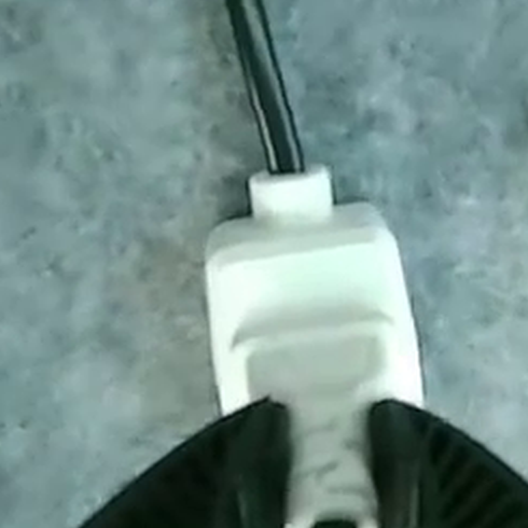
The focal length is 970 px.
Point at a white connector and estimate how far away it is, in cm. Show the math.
Location: (313, 324)
Edges: (296, 175), (333, 518)
Size in pixels = sqrt((333 - 296)**2 + (518 - 175)**2) = 345 px
Physical size ~ 4.0 cm
Depth = focal length * physical size / size in pixels = 970 * 4.0 / 345 = 11.2 cm
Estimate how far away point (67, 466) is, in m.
0.136
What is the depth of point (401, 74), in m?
0.115
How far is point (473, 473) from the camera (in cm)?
10.9
